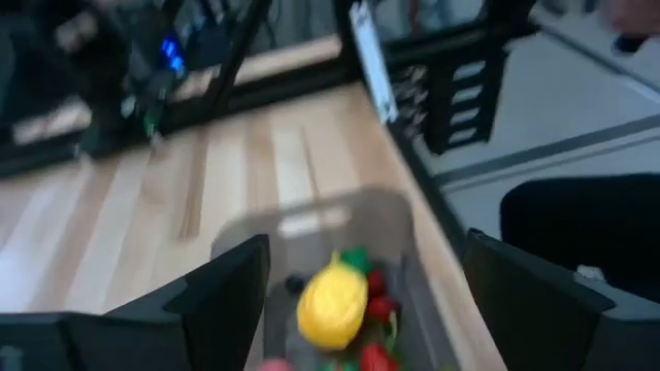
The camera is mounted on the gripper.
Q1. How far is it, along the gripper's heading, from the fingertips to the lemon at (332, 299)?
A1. 3.5 in in the pointing direction.

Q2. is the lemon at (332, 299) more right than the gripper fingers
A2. No.

